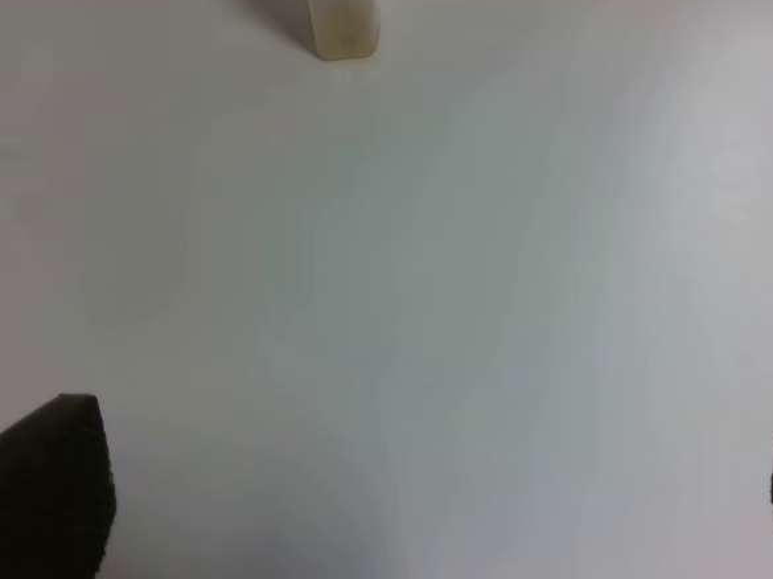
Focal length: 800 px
- Gripper needs to go left or right to reach the bottle located at column 340, row 4?
- Left
- Please tell me the depth of the bottle located at column 340, row 4 as seen from the camera.
- Approximately 42.4 cm
- What vertical correction in the tool frame aligns the tool tip with the bottle located at column 340, row 4?
- 3.5 cm up
